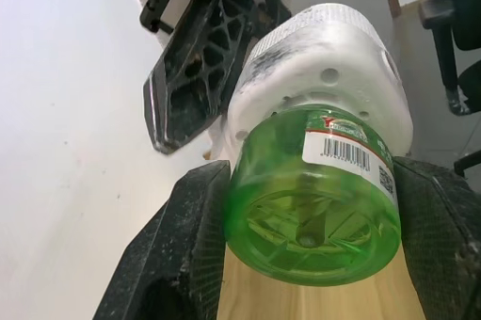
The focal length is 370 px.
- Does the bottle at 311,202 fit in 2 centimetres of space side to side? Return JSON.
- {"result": false}
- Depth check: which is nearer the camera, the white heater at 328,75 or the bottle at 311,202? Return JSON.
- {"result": "bottle"}
